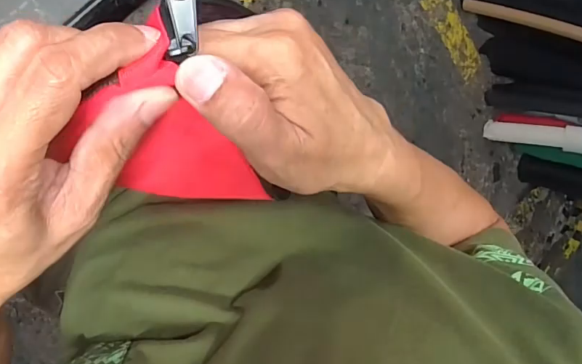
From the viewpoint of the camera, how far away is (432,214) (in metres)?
0.310

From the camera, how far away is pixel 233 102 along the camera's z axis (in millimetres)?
160

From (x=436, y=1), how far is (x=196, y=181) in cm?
144.7

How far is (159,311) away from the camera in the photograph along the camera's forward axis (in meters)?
0.310

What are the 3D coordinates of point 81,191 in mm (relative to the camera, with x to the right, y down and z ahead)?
(-80, 5, 159)

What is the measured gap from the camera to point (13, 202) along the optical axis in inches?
5.05

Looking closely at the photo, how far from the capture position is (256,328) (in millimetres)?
267

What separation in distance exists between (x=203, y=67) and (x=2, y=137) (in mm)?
77

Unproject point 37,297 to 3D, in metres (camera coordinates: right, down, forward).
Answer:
(-0.328, 0.167, 0.520)

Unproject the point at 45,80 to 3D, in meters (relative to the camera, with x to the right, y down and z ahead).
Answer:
(-0.074, -0.031, 0.119)

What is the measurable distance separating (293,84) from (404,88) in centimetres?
133.5

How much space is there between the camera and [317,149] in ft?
0.636

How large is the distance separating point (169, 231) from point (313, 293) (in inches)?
5.45

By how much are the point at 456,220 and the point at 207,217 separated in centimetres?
20.1

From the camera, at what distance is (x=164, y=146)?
0.259m

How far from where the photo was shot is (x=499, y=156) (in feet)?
5.509

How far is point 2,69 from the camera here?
12.1cm

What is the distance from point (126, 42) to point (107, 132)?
0.036 metres
